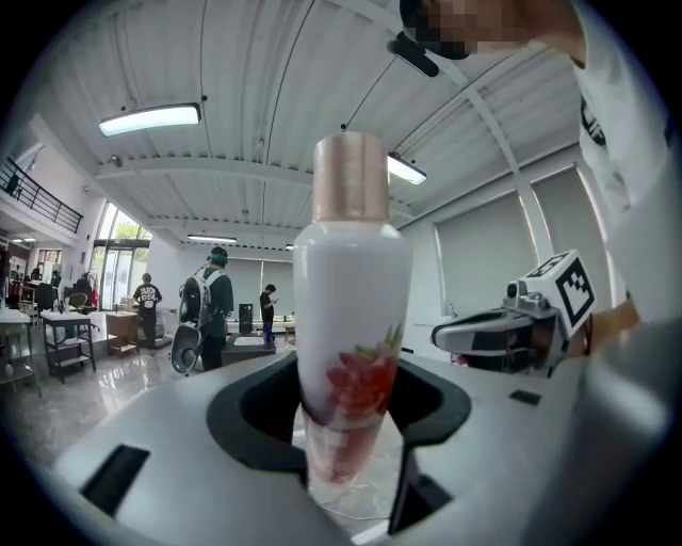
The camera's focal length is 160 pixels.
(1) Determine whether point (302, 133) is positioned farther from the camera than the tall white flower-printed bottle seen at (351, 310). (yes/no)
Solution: yes
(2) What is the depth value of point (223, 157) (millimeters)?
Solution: 1529 mm
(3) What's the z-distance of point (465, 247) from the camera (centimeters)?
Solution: 241.9 cm
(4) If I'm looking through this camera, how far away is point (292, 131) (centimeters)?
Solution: 137.5 cm
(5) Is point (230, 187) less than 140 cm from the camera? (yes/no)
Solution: no
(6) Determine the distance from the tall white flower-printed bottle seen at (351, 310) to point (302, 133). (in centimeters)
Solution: 210.3 cm
